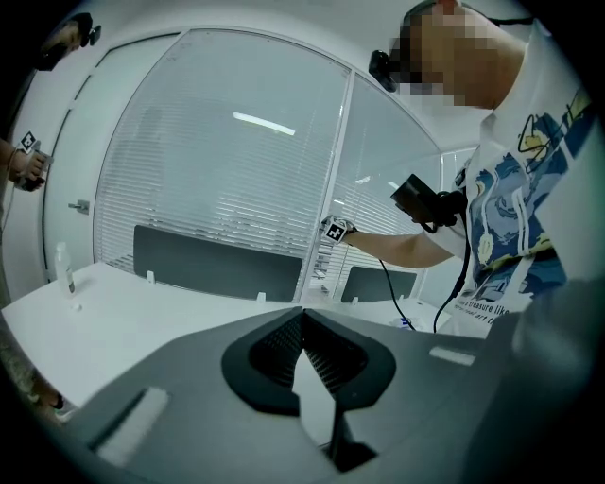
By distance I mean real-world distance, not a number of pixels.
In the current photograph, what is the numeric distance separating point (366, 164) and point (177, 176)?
978mm

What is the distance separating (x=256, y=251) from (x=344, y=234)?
37.2 centimetres

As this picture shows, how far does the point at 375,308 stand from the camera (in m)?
0.78

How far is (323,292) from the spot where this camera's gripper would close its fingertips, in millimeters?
701

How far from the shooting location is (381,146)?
77.3 cm

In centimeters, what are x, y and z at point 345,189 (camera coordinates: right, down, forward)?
(23.8, -26.7, 72.7)

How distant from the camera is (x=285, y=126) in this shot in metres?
0.58

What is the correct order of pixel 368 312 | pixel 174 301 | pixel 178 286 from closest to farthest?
pixel 174 301, pixel 178 286, pixel 368 312

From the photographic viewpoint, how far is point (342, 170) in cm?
71.2

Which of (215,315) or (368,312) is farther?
(368,312)

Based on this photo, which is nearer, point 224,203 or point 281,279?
point 224,203

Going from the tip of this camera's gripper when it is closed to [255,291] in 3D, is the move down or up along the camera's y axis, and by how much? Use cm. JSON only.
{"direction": "down", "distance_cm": 18.9}

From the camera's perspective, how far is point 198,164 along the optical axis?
19.18 inches

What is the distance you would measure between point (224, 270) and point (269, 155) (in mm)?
548

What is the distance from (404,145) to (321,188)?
2.778ft

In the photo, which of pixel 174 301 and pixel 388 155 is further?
pixel 388 155

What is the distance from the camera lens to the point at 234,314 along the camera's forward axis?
490 mm

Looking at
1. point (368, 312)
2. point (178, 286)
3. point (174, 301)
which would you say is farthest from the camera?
point (368, 312)

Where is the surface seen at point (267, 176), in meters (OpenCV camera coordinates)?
(-0.148, -0.278, 0.593)

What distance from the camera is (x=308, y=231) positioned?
0.69 metres

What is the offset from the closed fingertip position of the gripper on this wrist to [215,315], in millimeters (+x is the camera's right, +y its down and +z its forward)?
(-329, 231, 335)

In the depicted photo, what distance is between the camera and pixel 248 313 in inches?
20.51

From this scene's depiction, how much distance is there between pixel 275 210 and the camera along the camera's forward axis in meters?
0.62

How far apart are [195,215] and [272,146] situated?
1.502ft

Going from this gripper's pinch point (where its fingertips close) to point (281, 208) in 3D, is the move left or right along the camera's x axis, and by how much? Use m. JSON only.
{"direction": "left", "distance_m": 0.099}

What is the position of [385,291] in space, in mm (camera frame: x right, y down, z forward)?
(591, 373, 887)

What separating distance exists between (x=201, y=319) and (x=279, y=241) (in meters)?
0.44
